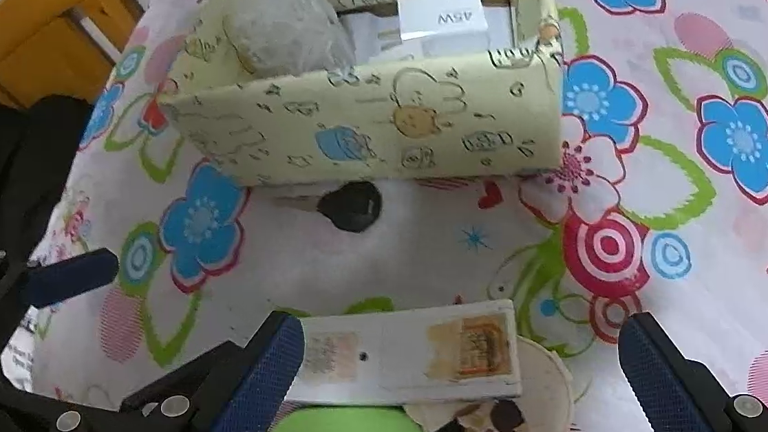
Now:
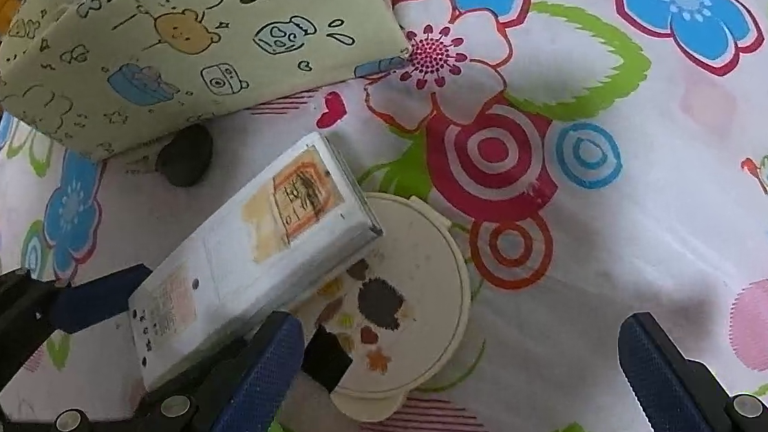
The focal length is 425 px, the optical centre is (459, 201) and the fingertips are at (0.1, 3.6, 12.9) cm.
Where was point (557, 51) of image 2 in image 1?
[655, 178]
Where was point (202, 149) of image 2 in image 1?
[373, 206]
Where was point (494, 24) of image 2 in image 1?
[613, 149]
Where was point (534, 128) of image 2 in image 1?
[637, 234]
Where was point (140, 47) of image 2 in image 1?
[368, 120]
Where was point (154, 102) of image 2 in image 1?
[343, 159]
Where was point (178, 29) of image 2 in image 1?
[412, 118]
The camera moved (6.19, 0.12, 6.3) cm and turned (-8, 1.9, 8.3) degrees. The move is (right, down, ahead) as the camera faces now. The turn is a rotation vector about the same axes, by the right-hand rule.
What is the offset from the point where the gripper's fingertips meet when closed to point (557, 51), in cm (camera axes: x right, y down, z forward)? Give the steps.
In image 1: (655, 178)
Lens distortion: too large to triangulate
Estimated depth ≈ 17.0 cm
Right of the camera ≈ 4.2 cm
Down from the camera ≈ -6.4 cm
From the fingertips = (right, down, depth) - fingertips = (4.2, -6.4, 17.0) - (0.1, 3.6, 12.9) = (4.1, -10.0, 4.1) cm
Between the fingers? no
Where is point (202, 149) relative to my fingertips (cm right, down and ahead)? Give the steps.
In image 1: (373, 206)
Lens distortion: too large to triangulate
Estimated depth ≈ 17.4 cm
Right of the camera ≈ -12.2 cm
Down from the camera ≈ -2.5 cm
From the fingertips = (right, down, depth) - fingertips = (-12.2, -2.5, 17.4) - (0.1, 3.6, 12.9) = (-12.3, -6.1, 4.5) cm
Between the fingers? no
